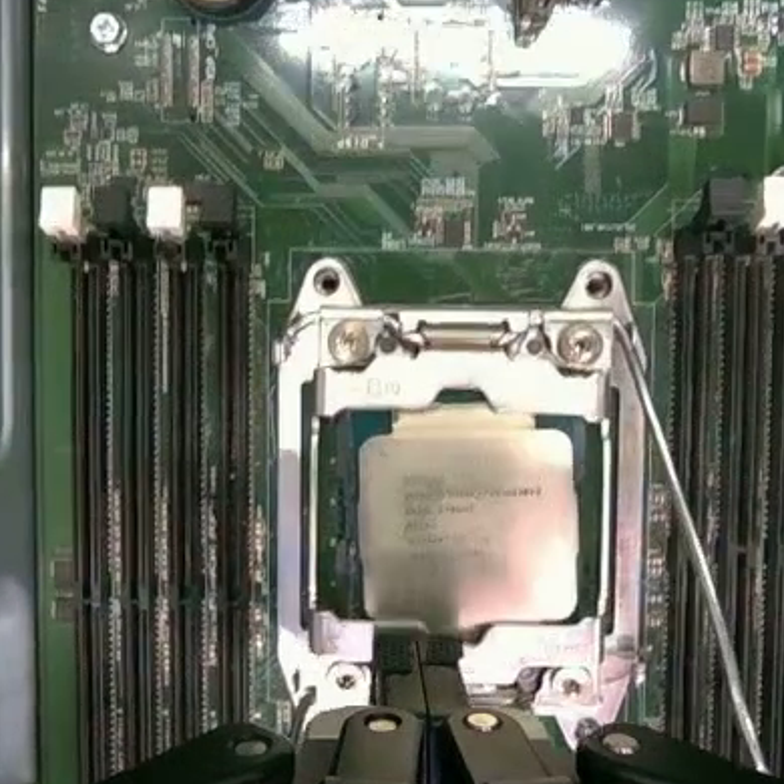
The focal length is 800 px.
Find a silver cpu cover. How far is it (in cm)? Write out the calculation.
Location: (469, 507)
Opposite edges: (277, 499), (645, 501)
Apparent span = sqrt((645 - 277)**2 + (501 - 499)**2) = 368 px
True span ~ 7.6 cm
Depth = focal length * true span / apparent span = 800 * 7.6 / 368 = 16.5 cm
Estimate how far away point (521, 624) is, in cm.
16.2
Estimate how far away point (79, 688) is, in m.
0.170
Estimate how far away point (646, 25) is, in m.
0.163
